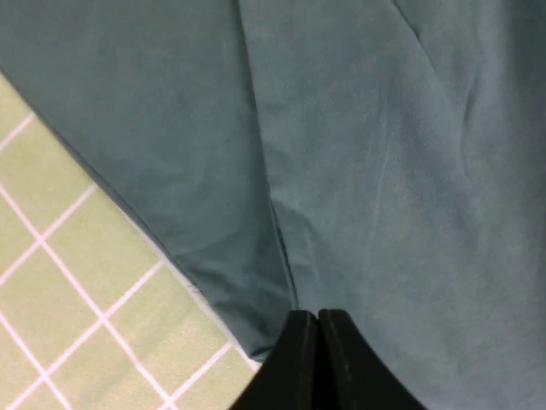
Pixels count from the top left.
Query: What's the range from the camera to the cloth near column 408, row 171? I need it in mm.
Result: ~211 millimeters
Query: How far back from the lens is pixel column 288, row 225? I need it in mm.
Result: ~222 millimeters
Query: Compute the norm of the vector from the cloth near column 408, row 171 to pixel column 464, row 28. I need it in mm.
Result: ~63 millimeters
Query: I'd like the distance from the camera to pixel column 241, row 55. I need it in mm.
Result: ~237 millimeters
